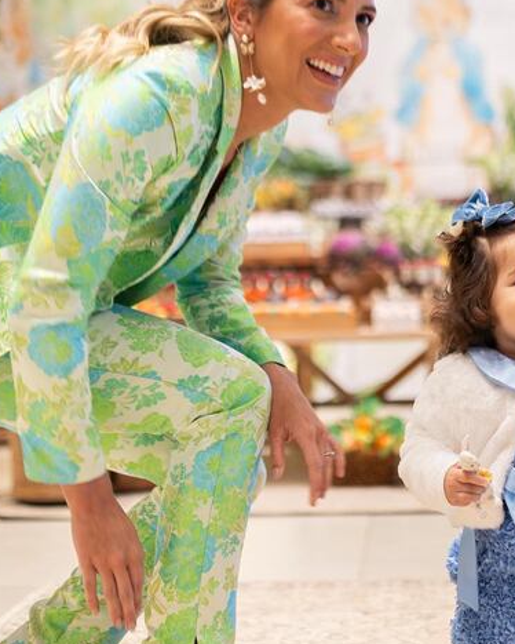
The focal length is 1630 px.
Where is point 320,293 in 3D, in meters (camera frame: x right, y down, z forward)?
(0.26, -0.12, 6.80)

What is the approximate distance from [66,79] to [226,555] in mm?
785

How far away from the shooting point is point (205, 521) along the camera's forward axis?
2472mm

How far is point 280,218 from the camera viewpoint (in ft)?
24.1

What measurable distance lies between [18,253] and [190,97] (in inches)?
15.3

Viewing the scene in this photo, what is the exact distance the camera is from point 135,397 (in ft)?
8.31

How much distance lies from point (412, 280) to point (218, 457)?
4554 millimetres

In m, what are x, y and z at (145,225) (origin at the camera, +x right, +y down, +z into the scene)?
(-0.17, -0.15, 2.53)

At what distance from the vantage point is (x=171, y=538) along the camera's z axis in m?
2.49

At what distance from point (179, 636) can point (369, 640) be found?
122 centimetres

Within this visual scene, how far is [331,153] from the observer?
9175 millimetres

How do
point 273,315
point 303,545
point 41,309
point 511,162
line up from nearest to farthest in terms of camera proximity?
1. point 41,309
2. point 303,545
3. point 273,315
4. point 511,162

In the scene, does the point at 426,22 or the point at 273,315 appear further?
the point at 426,22

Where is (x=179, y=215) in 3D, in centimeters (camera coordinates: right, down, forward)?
(-12, -17, 256)

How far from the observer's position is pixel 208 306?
2798 mm

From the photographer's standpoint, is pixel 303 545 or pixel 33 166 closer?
pixel 33 166

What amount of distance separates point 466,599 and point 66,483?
66 cm

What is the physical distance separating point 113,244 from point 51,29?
285 inches

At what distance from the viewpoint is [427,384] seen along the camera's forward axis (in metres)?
2.68

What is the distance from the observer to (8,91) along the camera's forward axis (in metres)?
9.45

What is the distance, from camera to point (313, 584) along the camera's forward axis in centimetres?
427

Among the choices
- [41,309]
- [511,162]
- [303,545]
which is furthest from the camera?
[511,162]

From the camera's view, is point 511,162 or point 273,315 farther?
point 511,162
